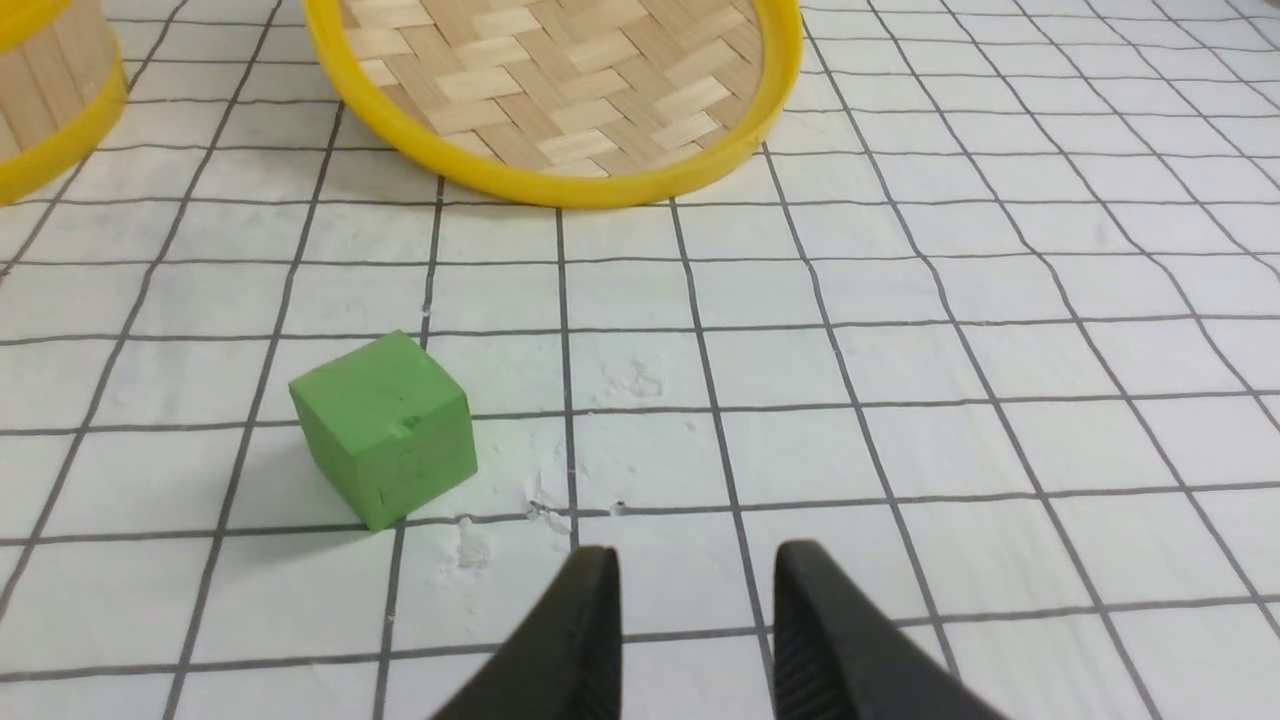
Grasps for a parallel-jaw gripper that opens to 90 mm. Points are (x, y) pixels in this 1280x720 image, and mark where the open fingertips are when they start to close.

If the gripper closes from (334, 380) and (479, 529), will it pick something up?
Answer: Yes

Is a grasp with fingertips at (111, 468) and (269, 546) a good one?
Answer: No

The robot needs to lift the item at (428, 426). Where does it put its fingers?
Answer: [[297, 508], [477, 407]]

